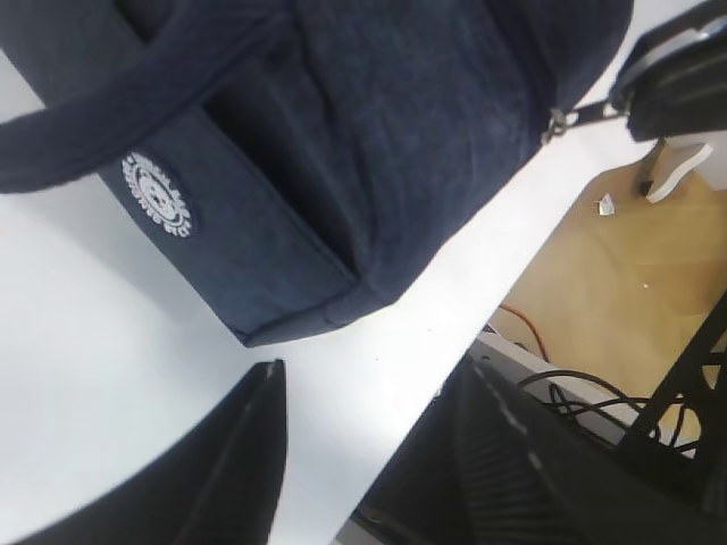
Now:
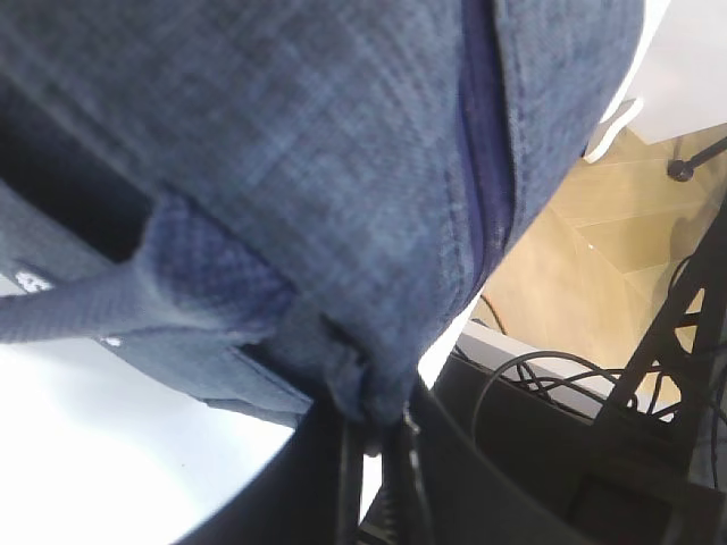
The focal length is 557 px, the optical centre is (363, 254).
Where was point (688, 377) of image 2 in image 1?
[709, 412]
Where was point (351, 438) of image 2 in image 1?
on the gripper
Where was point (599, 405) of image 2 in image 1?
[622, 433]
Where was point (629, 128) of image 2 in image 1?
[697, 172]
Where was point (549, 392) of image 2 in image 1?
[577, 416]
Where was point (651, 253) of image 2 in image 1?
[710, 300]
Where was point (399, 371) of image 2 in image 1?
moved
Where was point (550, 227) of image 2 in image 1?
[605, 262]
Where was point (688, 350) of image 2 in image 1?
[712, 386]
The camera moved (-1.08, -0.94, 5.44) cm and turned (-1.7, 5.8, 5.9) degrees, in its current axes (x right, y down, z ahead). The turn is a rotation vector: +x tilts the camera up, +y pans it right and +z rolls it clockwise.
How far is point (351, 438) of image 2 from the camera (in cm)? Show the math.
Same point in image 1: it moves with the camera, so can't triangulate
Depth by eye ≈ 8.6 cm
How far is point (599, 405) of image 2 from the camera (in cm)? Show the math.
Same point in image 1: (622, 433)
Lens distortion: small
Corrected for the turn = (622, 433) rotated by (1.7, -5.8, -5.9) degrees = (570, 385)
Disparity in x = 570 − 599 = -29 px
Pixels from centre = 570 − 363 = 207 px
Depth = (focal length × move right − pixels from centre × move ahead) ÷ disparity = (557 × (-1.08) − 207 × 5.44) ÷ (-29) = (-601.56 − 1126.08) ÷ (-29) = -1727.64 ÷ (-29) = 59.6 cm
